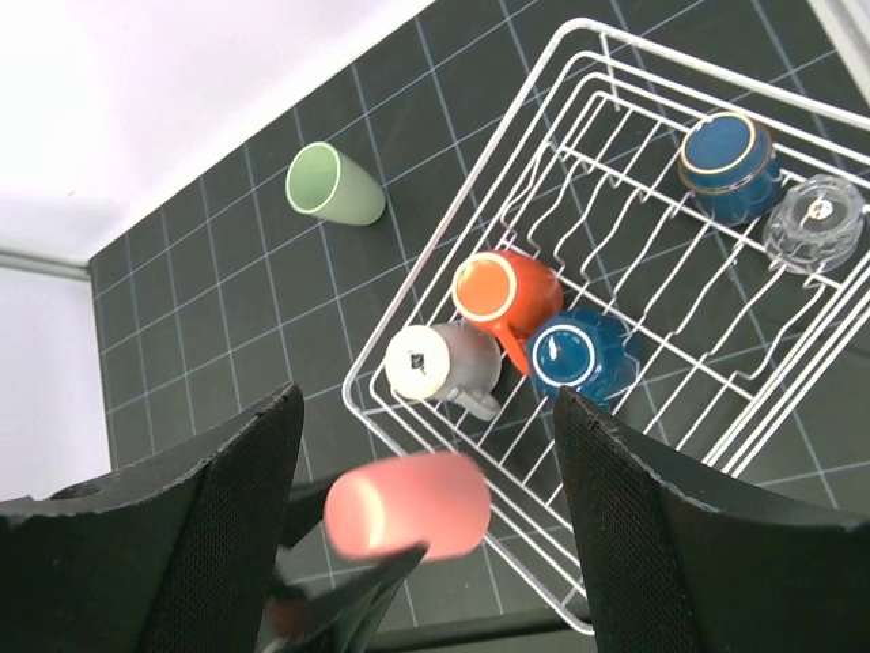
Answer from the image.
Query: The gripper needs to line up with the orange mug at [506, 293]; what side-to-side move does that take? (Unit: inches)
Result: Roughly 2.3 in to the right for the orange mug at [506, 293].
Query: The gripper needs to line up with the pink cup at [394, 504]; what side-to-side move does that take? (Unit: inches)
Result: Roughly 0.9 in to the left for the pink cup at [394, 504].
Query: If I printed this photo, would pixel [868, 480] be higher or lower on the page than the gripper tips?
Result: In the photo, pixel [868, 480] appears lower than the gripper tips.
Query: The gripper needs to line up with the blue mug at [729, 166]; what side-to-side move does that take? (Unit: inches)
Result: Roughly 8.4 in to the right for the blue mug at [729, 166].
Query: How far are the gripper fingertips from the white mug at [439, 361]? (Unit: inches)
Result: Something like 12.6 in.
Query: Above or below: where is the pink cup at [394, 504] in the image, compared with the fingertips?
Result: The pink cup at [394, 504] appears below the fingertips in the image.
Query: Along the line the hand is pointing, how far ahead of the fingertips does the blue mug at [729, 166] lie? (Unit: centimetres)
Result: 25.1 cm or so.
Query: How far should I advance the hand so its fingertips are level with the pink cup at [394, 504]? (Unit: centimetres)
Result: About 4.8 cm, forward only.
